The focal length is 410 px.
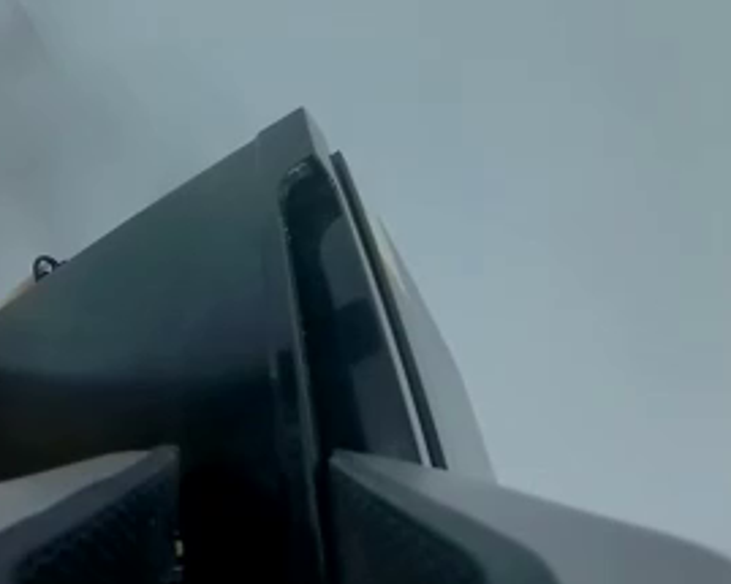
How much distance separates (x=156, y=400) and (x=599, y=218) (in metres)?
0.607

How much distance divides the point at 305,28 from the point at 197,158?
0.673 feet

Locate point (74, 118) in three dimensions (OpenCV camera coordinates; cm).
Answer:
(-36.5, -22.5, 40.9)

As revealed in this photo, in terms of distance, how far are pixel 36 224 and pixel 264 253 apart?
57.9 cm

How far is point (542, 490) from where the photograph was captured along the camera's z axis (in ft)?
2.974

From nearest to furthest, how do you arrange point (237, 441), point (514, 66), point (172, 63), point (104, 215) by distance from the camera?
point (237, 441) → point (172, 63) → point (514, 66) → point (104, 215)

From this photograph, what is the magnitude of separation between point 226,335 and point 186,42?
1.413ft

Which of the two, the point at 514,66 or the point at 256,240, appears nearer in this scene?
the point at 256,240

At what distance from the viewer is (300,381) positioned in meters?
0.110

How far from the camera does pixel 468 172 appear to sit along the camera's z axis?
50.8 cm

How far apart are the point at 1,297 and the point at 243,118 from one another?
548 mm

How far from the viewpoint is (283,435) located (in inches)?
4.11

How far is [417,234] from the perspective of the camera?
0.544 m

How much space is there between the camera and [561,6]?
41.1 cm

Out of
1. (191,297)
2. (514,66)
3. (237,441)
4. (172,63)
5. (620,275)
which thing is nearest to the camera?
(237,441)

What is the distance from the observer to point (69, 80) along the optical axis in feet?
1.257

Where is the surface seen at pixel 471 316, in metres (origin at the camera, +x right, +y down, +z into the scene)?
(0.156, 0.036, 0.622)

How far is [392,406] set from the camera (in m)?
0.114

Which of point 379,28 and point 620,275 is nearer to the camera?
point 379,28

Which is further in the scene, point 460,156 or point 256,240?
point 460,156

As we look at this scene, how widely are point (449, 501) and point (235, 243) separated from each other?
103 millimetres

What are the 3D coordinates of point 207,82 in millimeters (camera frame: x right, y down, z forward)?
(-175, -245, 415)

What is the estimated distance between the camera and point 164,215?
16.2 centimetres
